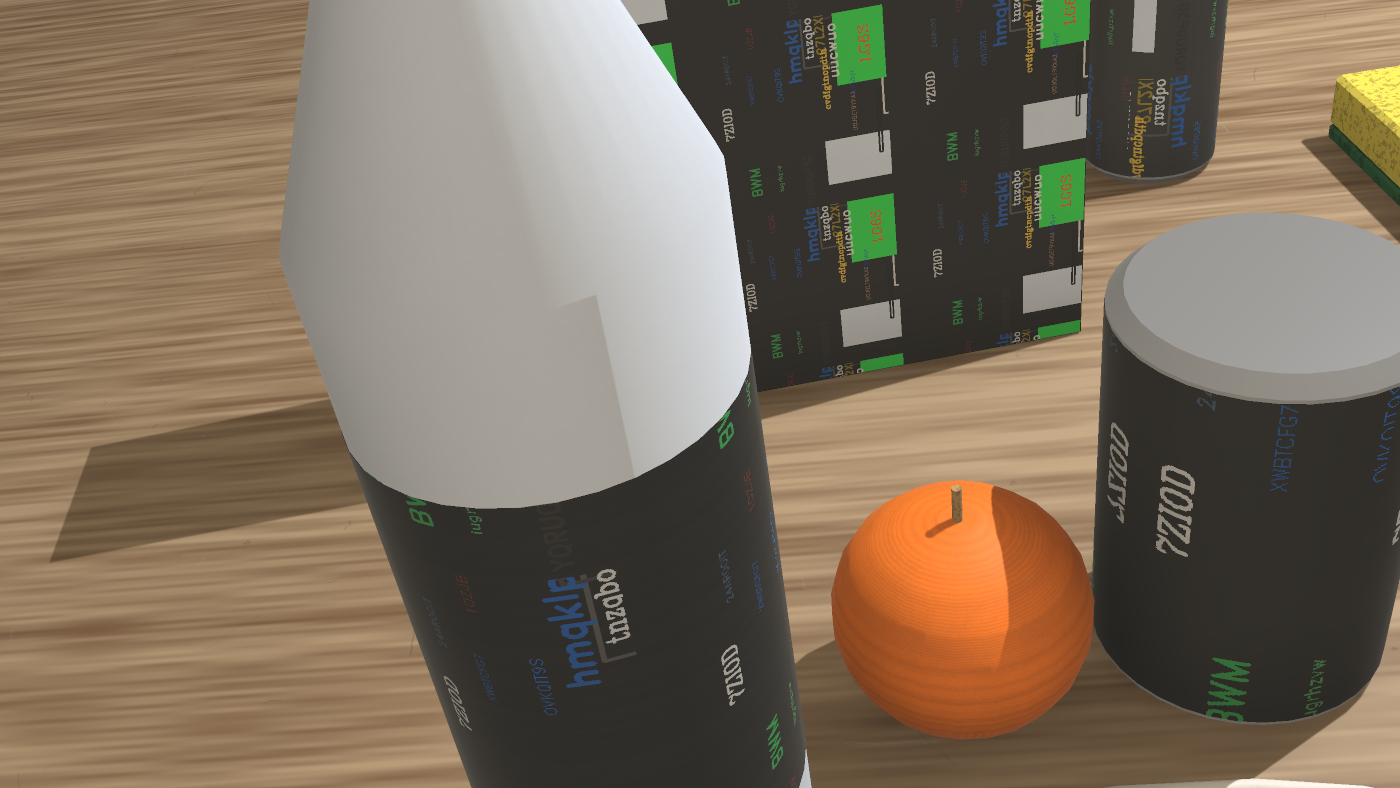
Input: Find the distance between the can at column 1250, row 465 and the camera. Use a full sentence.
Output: The can at column 1250, row 465 lies at roughly 12.0in from the camera.
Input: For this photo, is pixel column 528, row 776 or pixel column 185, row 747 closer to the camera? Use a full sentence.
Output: Comparing how far pixel column 528, row 776 and pixel column 185, row 747 are from the camera, the nearer is pixel column 528, row 776.
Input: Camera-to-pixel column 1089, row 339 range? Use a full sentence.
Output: In camera coordinates, pixel column 1089, row 339 has a depth of 19.5in.
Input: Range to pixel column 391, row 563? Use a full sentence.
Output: The distance between the lens and pixel column 391, row 563 is 10.3in.
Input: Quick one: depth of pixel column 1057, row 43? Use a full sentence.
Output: The photo places pixel column 1057, row 43 at a depth of 17.0in.
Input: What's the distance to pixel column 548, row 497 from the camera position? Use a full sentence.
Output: Pixel column 548, row 497 has a depth from the camera of 8.9in.
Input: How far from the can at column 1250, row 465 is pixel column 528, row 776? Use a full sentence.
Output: Going straight from pixel column 528, row 776 to the can at column 1250, row 465 covers 6.5in.
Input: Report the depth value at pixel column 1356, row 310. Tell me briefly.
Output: Pixel column 1356, row 310 appears at a camera distance of 12.0in.
